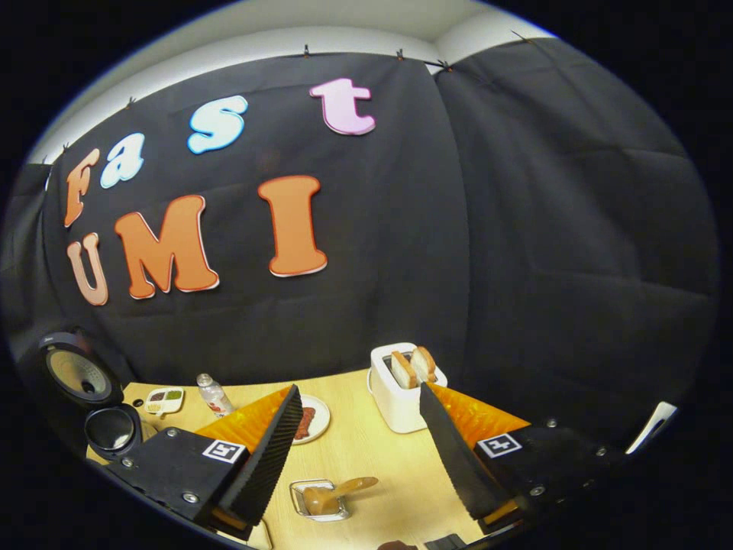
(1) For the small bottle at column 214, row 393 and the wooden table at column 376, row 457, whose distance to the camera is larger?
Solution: small bottle
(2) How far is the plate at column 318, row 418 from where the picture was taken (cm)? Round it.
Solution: 48
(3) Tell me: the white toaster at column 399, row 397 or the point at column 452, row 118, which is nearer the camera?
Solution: white toaster at column 399, row 397
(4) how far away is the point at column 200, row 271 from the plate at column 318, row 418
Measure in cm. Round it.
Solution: 54
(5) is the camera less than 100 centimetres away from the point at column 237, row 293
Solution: Yep.
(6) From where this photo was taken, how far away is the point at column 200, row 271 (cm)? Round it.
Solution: 56
